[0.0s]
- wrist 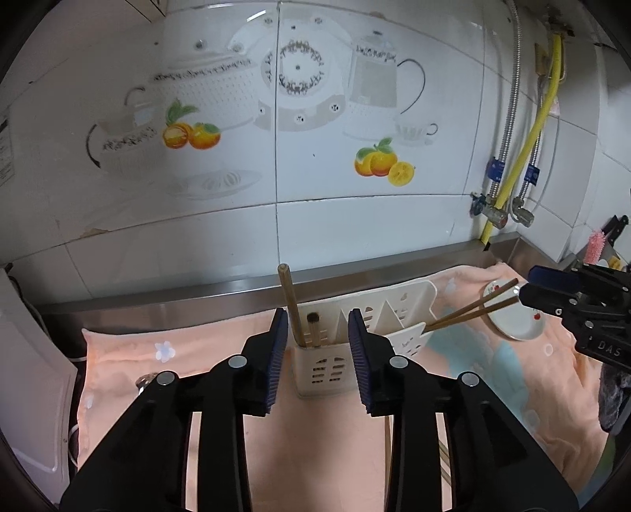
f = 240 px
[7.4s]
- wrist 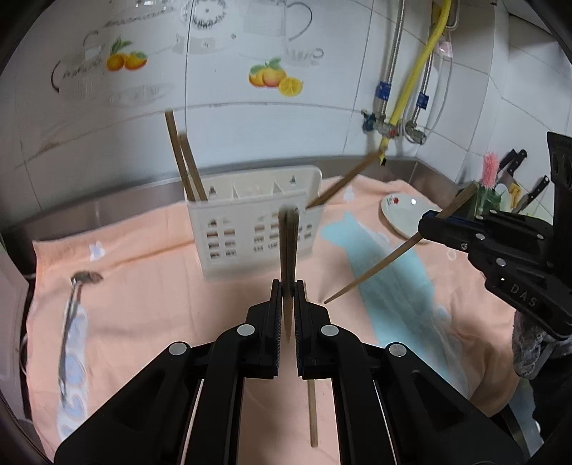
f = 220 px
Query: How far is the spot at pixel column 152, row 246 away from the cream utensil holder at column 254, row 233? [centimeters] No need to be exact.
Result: 19 cm
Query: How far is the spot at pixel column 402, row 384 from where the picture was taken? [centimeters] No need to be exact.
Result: 5 cm
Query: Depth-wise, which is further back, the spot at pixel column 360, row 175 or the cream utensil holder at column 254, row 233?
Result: the spot at pixel column 360, row 175
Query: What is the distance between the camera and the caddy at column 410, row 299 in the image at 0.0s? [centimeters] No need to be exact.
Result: 32 cm
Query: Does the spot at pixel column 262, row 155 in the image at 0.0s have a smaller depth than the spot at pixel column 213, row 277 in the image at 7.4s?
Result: yes
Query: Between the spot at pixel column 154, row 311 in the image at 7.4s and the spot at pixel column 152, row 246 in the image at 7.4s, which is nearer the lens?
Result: the spot at pixel column 154, row 311 in the image at 7.4s
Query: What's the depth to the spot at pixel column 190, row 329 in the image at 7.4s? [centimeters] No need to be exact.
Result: 25 cm
